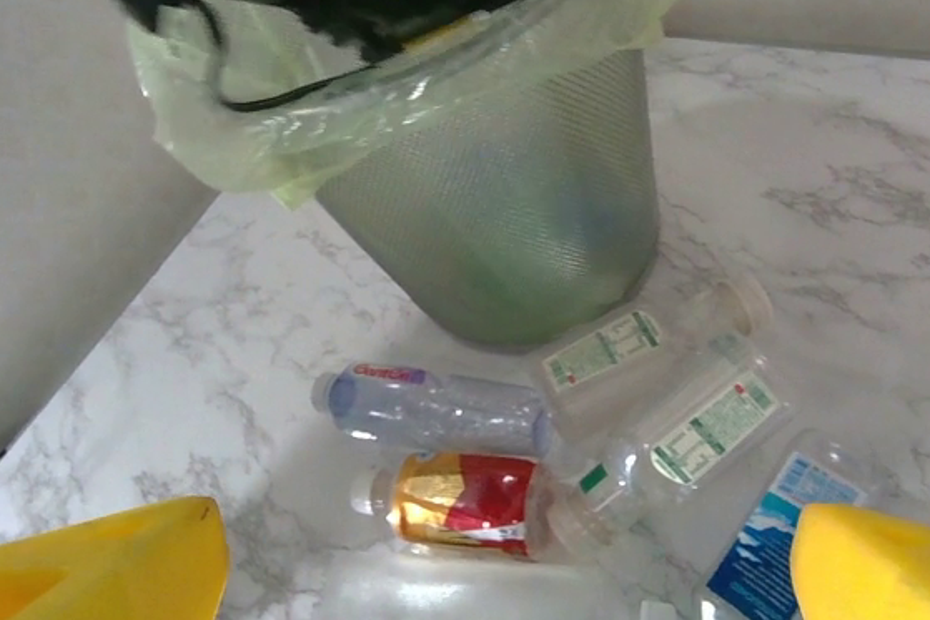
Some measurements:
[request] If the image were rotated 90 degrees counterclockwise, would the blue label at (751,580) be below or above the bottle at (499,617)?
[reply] Above
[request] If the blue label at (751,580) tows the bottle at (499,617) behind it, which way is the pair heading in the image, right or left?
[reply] Right
